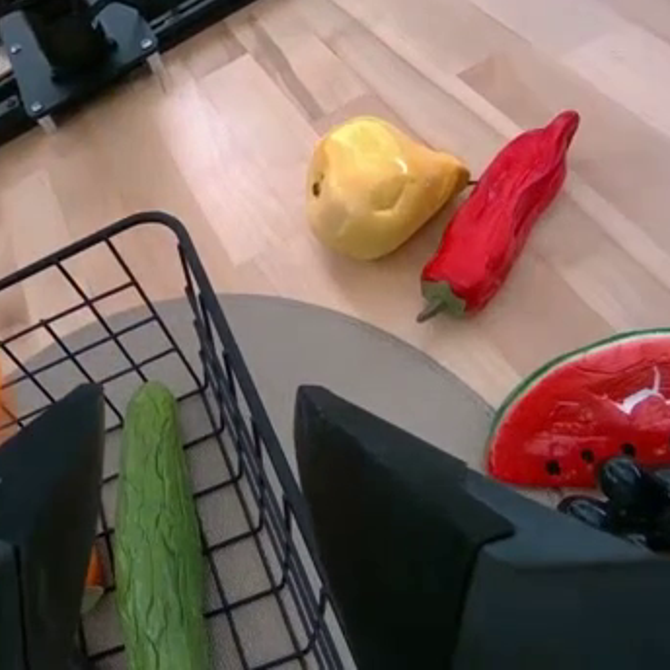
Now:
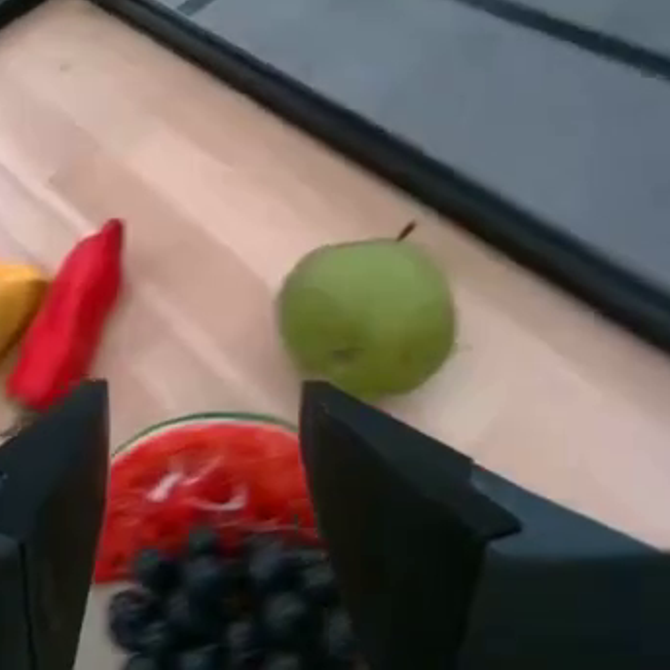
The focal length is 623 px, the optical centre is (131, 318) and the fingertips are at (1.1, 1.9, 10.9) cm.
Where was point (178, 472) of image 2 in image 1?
[656, 386]
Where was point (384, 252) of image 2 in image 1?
out of view
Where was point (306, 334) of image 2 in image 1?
out of view
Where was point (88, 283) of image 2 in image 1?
[529, 177]
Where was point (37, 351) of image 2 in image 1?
[462, 243]
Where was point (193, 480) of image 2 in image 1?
out of view
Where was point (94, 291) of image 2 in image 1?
[535, 188]
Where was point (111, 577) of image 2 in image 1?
[553, 483]
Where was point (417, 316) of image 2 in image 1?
out of view
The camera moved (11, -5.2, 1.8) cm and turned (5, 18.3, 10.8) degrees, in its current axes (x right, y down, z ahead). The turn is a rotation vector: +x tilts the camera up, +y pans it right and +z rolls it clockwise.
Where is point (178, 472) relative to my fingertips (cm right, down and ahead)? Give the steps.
Match in image 1: (656, 386)
Lens distortion: small
Without the rotation = (656, 386) rotated by (-5, -18.3, -10.8) degrees = (390, 358)
Parallax in x = 390 - 178 = 212 px
Pixels from centre = 390 - 131 = 259 px
Depth = (focal length * move right - pixels from centre * move ahead) / parallax = (623 * 11 - 259 * 1.8) / 212 = (6853 - 466.2) / 212 = 6386.8 / 212 = 30.1 cm
Right of the camera = (x - centre x) * depth / focal length = (178 - 131) * 30.1 / 623 = 2.3 cm
Down from the camera = (y - centre y) * depth / focal length = (472 - 318) * 30.1 / 623 = 7.4 cm
From the fingertips = (right, down, depth) - fingertips = (2.3, 7.4, 30.1) - (1.1, 1.9, 10.9) = (1.2, 5.5, 19.2) cm
Between the fingers? no
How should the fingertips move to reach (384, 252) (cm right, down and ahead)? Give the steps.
Match in image 1: out of view, so can't triangulate
Depth ~ 28.8 cm
Right of the camera = (x - centre x) * depth / focal length = (384 - 131) * 28.8 / 623 = 11.7 cm
Down from the camera = (y - centre y) * depth / focal length = (252 - 318) * 28.8 / 623 = -3.1 cm
From the fingertips = (right, down, depth) - fingertips = (11.7, -3.1, 28.8) - (1.1, 1.9, 10.9) = (10.6, -5.0, 17.9) cm
Between the fingers? no
